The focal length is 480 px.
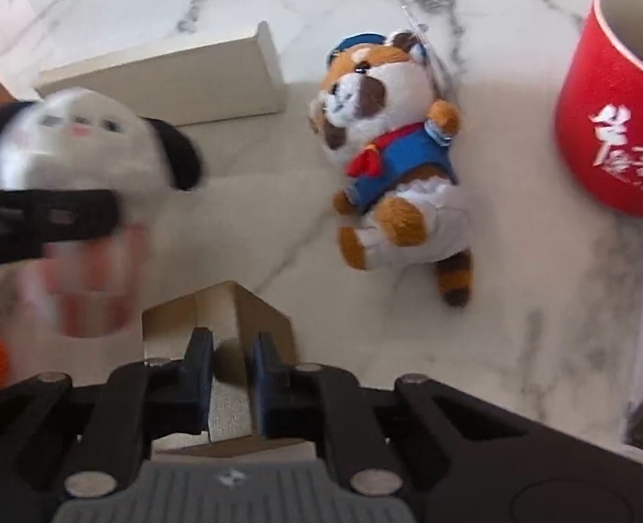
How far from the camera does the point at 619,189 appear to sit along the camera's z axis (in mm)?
198

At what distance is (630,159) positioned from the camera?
0.181m

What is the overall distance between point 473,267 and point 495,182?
0.049 metres

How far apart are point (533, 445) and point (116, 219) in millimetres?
154

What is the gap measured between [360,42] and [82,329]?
0.190 meters

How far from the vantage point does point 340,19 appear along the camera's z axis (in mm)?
311

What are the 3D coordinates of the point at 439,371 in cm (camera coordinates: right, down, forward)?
(5.3, 4.9, 20.7)

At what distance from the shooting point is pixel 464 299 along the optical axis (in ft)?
0.696

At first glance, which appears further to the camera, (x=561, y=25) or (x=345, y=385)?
(x=561, y=25)

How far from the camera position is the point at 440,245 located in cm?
19.7

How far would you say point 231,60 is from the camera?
9.56 inches

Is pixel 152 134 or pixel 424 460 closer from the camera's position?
pixel 424 460

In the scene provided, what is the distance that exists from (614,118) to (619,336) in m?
0.098

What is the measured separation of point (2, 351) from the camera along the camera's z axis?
0.756 ft

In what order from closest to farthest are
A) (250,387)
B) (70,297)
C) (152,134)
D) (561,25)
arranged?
(250,387) → (70,297) → (152,134) → (561,25)

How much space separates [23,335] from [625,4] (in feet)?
1.207

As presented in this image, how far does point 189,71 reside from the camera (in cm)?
24.9

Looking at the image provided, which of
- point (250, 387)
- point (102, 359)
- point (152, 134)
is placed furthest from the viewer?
point (102, 359)

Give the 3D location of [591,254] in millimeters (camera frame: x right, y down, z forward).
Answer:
(135, -1, 216)

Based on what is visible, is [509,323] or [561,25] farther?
[561,25]

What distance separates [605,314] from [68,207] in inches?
9.11

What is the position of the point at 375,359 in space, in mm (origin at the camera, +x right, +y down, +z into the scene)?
(25, 44, 215)

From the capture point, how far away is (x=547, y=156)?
24.1cm
